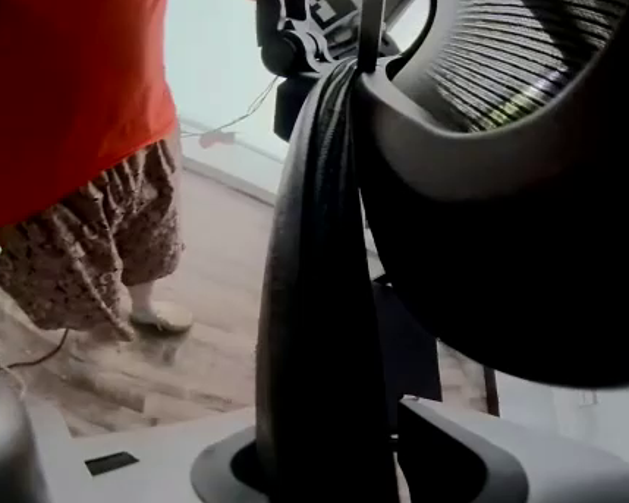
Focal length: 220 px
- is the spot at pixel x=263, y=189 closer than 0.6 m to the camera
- no
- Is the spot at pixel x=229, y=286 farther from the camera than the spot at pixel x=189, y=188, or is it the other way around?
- the spot at pixel x=189, y=188
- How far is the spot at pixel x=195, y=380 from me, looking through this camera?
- 0.734 m
